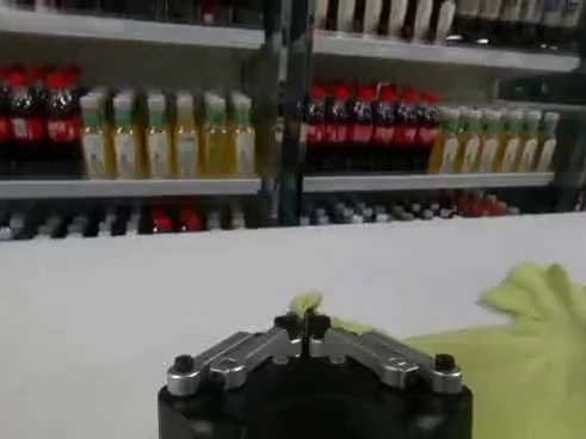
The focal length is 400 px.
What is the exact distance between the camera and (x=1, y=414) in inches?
9.20

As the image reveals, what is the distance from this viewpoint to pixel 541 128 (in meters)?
1.283

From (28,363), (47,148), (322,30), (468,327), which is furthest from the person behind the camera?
(322,30)

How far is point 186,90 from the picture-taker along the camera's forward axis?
120.0 cm

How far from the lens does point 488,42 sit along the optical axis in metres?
1.178

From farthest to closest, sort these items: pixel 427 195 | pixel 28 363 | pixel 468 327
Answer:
pixel 427 195, pixel 468 327, pixel 28 363

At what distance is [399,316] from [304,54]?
0.695m

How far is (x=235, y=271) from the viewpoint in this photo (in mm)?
429

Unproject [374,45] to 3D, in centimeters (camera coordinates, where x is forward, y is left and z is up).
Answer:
(101.4, -20.5, 44.2)

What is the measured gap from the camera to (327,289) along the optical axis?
0.410 metres

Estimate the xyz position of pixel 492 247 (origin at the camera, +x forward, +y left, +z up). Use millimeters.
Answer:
(553, -275, -39)

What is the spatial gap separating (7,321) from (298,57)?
768mm

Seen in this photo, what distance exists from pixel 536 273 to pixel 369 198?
0.925 m

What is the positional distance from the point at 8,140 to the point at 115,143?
0.733 ft

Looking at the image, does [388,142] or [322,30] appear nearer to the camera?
[322,30]

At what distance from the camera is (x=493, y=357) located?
326 millimetres

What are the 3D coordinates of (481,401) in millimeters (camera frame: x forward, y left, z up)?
(281, -133, -129)

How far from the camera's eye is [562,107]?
4.257 ft

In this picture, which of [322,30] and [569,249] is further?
[322,30]

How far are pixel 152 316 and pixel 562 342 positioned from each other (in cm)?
36.4

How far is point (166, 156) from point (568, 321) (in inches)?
33.79

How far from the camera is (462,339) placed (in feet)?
1.125
